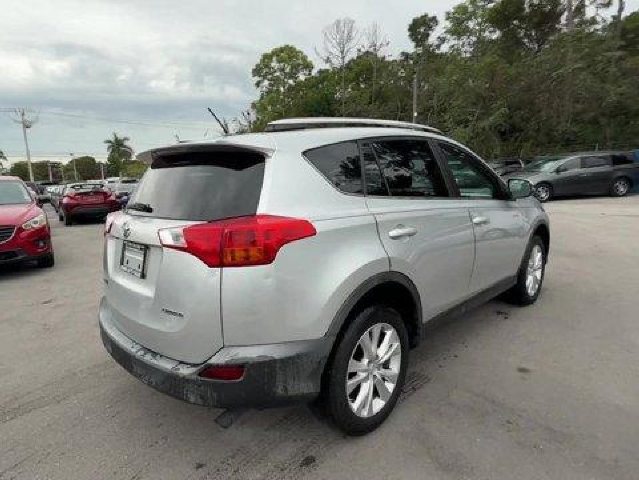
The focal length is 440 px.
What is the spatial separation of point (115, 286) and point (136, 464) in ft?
3.28

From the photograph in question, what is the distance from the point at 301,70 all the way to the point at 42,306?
1635 inches

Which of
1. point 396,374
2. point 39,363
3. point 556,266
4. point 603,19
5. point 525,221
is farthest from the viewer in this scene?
point 603,19

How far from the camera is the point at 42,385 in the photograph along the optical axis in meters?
3.10

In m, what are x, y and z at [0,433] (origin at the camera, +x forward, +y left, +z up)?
(2.54, 1.96, -1.18)

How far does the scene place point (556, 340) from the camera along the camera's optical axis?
397 centimetres

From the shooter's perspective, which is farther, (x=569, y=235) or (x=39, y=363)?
(x=569, y=235)

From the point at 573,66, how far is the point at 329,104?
20.1m

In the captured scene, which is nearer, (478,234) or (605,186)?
(478,234)

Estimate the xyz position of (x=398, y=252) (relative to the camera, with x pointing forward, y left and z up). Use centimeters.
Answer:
(265, -46, -7)

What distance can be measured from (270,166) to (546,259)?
4016 millimetres

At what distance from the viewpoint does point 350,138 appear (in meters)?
2.68

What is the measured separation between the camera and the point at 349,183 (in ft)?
8.23

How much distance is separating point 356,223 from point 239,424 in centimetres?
143

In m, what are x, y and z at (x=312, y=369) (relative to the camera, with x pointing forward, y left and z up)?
(2.21, 0.04, -0.64)

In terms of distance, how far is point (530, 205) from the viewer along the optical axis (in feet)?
15.0

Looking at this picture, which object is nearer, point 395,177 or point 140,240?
point 140,240

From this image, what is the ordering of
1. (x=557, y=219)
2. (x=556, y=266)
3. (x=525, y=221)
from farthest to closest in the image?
(x=557, y=219), (x=556, y=266), (x=525, y=221)

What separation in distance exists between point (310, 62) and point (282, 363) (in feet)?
147

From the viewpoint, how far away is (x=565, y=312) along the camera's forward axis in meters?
4.64

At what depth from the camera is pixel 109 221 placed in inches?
115

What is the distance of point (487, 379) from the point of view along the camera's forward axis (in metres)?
3.28

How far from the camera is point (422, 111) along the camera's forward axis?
97.4ft
